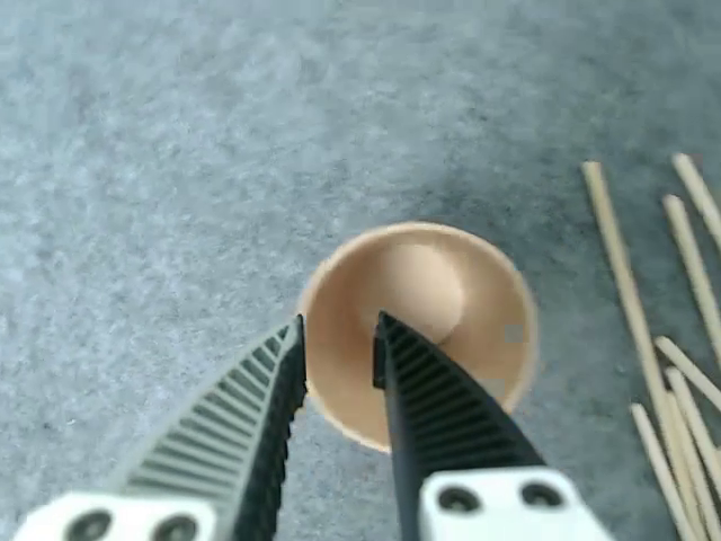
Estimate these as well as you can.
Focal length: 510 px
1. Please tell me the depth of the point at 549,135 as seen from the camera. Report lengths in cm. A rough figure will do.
23 cm
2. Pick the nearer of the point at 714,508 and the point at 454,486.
The point at 454,486
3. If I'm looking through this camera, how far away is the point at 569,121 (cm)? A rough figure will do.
23 cm
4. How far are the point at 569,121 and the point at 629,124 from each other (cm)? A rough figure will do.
3 cm
